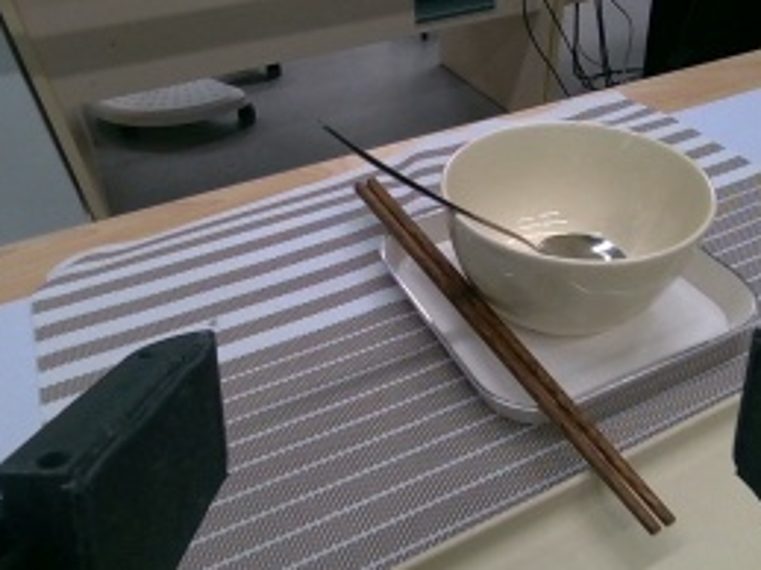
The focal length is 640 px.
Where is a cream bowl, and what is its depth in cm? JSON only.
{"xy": [553, 177], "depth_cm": 33.5}
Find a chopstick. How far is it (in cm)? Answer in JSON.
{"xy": [597, 451], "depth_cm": 23.8}
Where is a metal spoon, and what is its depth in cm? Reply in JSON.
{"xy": [586, 245], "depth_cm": 33.4}
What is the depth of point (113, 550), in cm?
6.5
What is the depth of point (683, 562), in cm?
22.4
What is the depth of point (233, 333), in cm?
32.0
